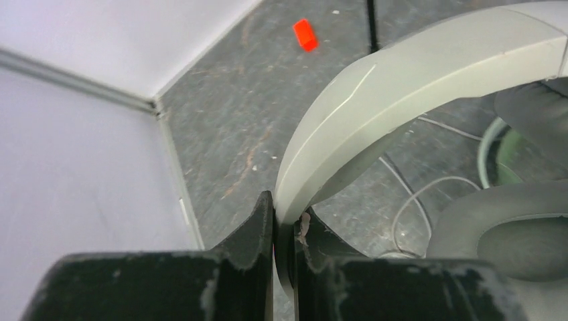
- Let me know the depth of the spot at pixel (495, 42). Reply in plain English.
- It's 0.07 m away.
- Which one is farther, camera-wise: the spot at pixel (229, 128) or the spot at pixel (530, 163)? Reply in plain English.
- The spot at pixel (229, 128) is deeper.
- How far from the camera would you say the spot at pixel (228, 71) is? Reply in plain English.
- About 0.64 m.
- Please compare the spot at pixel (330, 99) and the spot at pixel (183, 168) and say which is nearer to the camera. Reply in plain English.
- The spot at pixel (330, 99) is closest.
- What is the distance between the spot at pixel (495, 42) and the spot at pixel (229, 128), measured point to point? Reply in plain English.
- Close to 0.57 m.
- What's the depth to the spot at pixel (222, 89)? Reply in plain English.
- Maybe 0.64 m.
